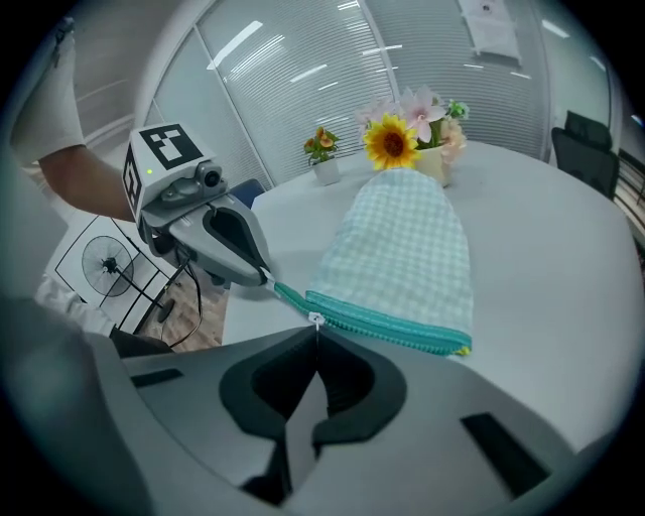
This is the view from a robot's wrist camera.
Is it the case that pixel (266,128) lies farther from the camera than the pouch at (402,253)? (Y/N) -> Y.
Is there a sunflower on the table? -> Yes, there is.
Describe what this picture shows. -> A gripper's-eye view of a white table in an office, where two grippers hold a checkered zippered pouch near some potted flowers.
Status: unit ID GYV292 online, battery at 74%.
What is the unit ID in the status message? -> GYV292
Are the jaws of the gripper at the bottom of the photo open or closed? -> Closed, on a zipper pull
